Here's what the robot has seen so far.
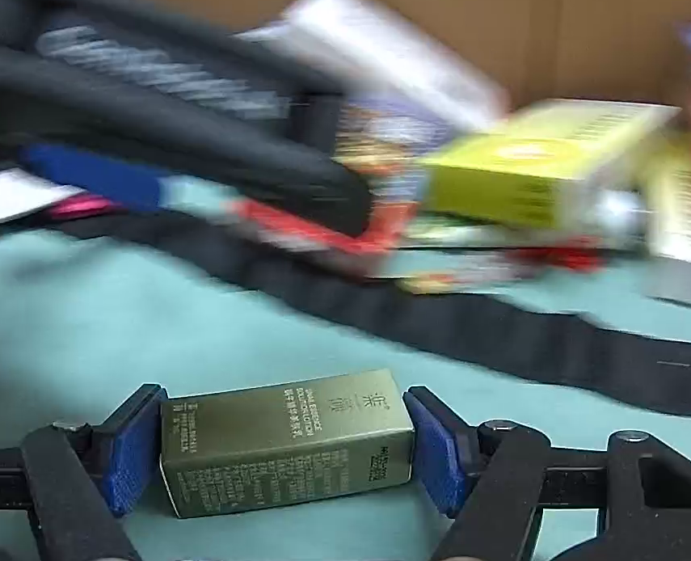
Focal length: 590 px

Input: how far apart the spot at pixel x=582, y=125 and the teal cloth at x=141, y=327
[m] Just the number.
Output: 0.198
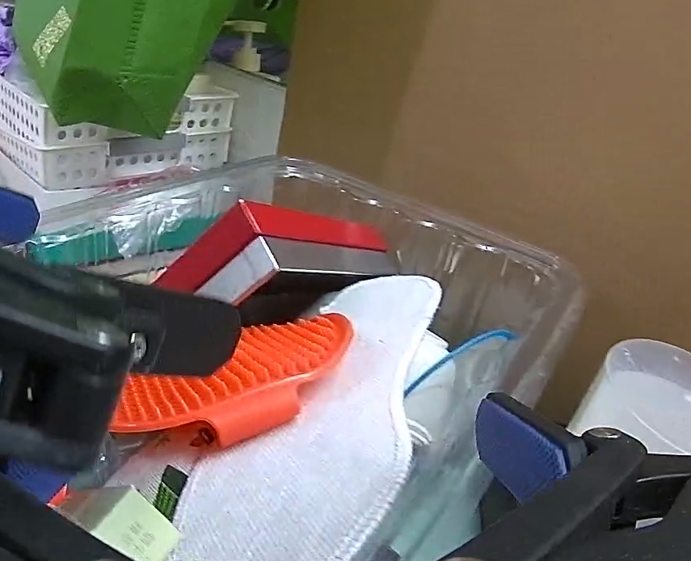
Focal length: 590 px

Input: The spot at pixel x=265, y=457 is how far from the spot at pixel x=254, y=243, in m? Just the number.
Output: 0.105
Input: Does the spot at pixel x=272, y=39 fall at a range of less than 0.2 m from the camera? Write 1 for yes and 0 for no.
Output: 0
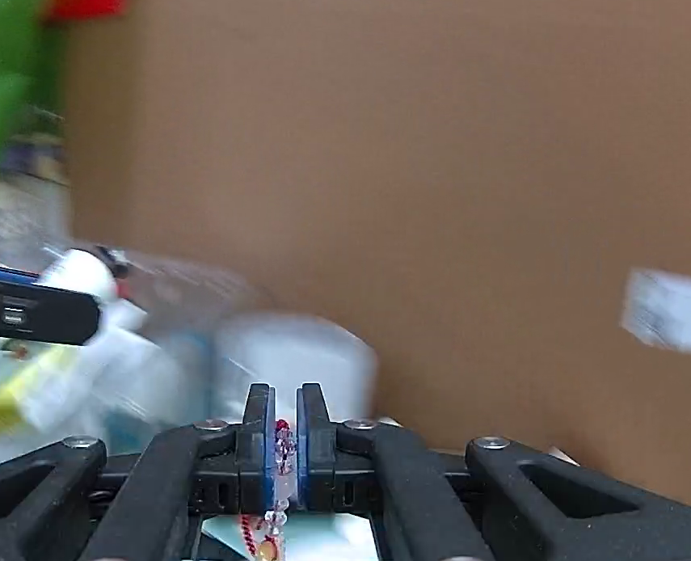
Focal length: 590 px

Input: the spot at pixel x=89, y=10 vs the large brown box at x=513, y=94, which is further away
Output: spot at pixel x=89, y=10
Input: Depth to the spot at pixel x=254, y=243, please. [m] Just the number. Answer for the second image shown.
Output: 0.267
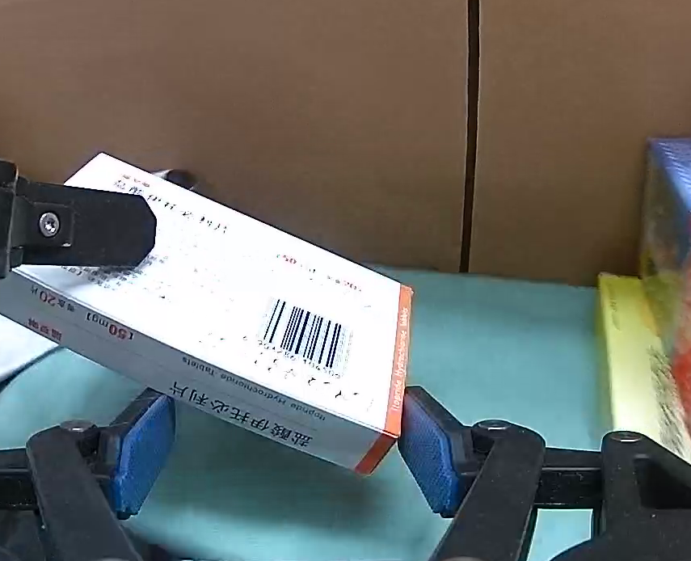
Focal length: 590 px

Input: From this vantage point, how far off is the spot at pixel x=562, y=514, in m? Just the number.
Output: 0.163
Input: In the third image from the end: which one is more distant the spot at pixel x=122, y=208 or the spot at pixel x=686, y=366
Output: spot at pixel x=122, y=208
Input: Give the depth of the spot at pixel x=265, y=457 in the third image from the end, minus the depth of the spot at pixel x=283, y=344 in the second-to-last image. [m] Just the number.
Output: -0.182
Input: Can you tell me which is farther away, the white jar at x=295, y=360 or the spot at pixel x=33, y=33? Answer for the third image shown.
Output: spot at pixel x=33, y=33
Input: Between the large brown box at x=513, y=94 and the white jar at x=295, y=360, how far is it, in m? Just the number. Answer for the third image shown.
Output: 0.208
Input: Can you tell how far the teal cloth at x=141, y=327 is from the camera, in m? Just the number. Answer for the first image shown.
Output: 0.194
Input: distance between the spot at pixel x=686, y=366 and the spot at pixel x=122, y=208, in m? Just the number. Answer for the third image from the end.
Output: 0.297
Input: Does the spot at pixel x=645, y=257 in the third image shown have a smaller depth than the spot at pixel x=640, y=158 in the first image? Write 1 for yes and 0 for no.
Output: 0
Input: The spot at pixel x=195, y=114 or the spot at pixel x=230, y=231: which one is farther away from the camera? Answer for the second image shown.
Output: spot at pixel x=195, y=114
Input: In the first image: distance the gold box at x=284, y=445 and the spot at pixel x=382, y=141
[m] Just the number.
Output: 0.162
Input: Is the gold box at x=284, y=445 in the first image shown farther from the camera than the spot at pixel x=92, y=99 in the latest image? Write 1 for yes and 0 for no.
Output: 0
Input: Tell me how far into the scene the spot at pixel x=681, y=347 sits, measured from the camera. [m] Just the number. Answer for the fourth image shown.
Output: 0.178
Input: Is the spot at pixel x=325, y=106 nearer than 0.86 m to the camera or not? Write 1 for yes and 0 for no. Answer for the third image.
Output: 1
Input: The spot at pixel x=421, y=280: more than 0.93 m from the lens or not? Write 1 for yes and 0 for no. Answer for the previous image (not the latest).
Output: 0
